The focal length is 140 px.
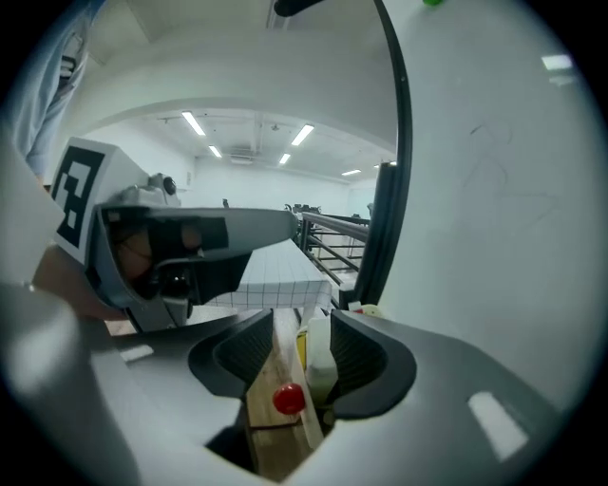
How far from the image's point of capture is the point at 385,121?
4.822 ft

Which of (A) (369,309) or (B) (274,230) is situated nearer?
(B) (274,230)

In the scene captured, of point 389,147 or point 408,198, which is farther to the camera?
point 389,147

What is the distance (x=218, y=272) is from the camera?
0.125 m

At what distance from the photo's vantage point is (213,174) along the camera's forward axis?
15.327 ft

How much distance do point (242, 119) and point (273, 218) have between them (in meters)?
4.378

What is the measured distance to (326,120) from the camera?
138.7 centimetres

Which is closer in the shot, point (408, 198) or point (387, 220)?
point (408, 198)

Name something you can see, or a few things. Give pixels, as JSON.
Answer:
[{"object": "eraser", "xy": [320, 357]}]

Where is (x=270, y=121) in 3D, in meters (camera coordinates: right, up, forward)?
(-0.832, 3.050, 2.983)

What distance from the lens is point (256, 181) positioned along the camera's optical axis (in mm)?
4979

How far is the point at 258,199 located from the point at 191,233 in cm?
546.1

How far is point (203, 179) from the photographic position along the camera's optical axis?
4636mm

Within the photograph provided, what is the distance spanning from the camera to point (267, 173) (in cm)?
497.2

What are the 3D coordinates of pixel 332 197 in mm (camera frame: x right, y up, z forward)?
(1189, 1680, 5464)

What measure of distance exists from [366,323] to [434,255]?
89mm

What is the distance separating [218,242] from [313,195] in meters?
5.498

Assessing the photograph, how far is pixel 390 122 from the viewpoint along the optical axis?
1.491 meters
